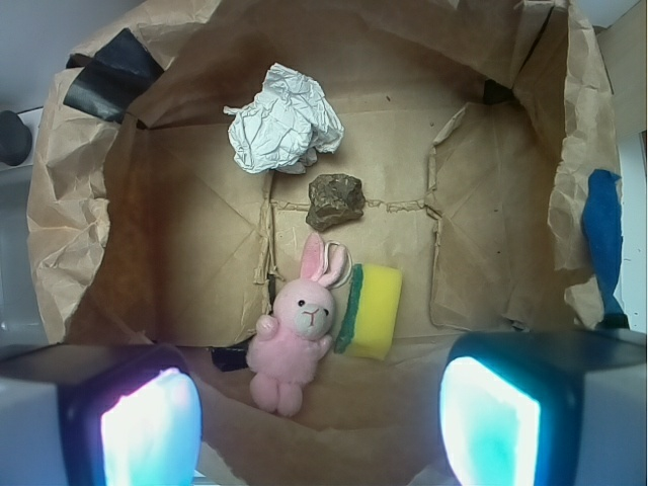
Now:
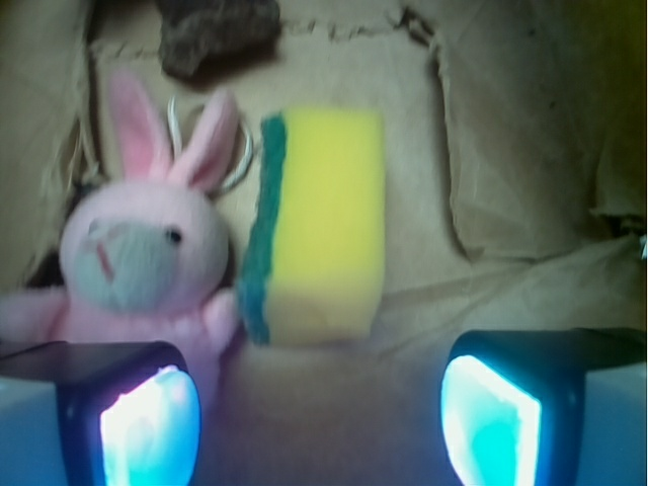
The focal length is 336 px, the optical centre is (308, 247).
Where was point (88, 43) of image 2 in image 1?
[269, 199]
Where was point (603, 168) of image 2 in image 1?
[515, 293]
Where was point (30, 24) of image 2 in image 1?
[234, 179]
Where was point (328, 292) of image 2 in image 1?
[372, 343]
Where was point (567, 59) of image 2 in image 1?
[513, 228]
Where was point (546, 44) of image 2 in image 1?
[503, 219]
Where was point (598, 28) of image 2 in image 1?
[536, 214]
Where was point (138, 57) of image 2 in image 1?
[293, 210]
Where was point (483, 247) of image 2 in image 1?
[444, 323]
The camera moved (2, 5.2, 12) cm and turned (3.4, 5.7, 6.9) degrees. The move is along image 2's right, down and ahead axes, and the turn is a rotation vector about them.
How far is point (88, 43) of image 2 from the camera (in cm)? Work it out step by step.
Same point in image 1: (269, 199)
Lens distortion: too large to triangulate
Depth by eye ≈ 10.1 cm
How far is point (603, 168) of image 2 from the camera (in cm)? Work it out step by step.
Same point in image 1: (515, 293)
Lens distortion: too large to triangulate
Depth by eye ≈ 9.9 cm
